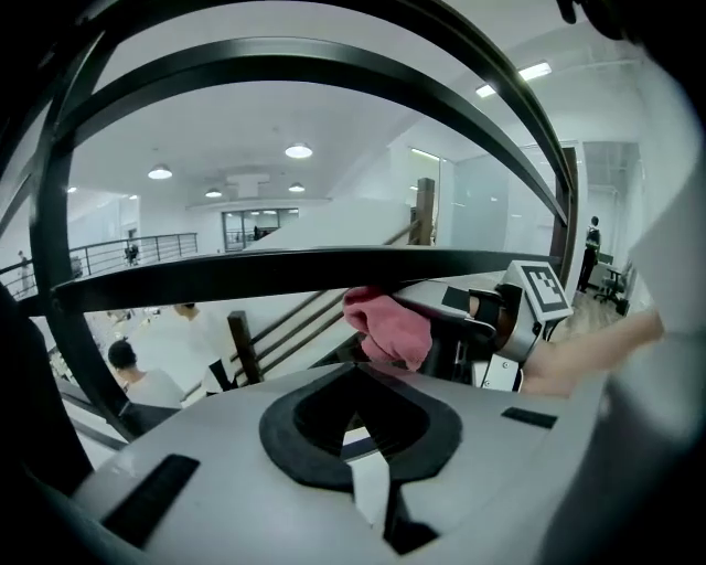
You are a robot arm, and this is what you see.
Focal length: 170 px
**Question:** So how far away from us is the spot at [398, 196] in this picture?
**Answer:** 2849 mm.

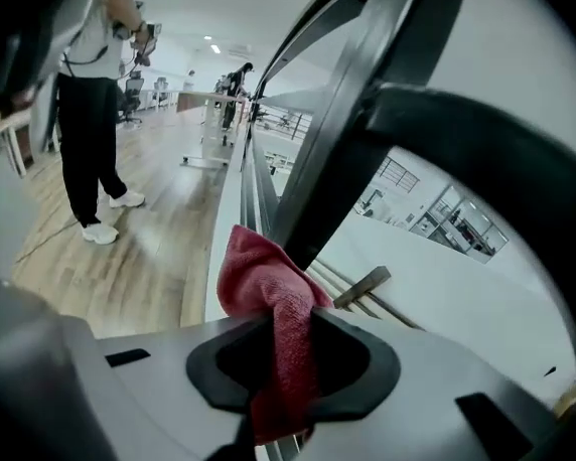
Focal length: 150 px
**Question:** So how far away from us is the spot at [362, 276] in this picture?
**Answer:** 1800 mm.

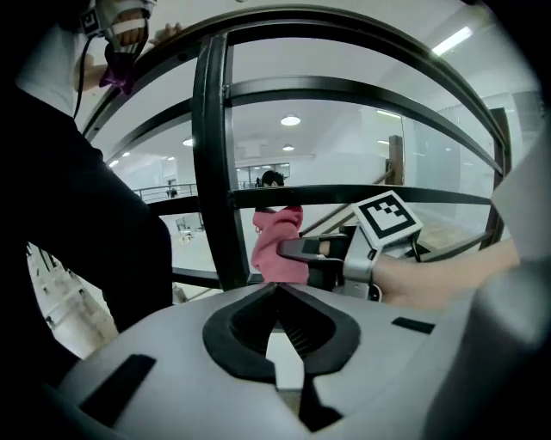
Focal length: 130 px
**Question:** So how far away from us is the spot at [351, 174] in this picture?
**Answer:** 1591 mm.

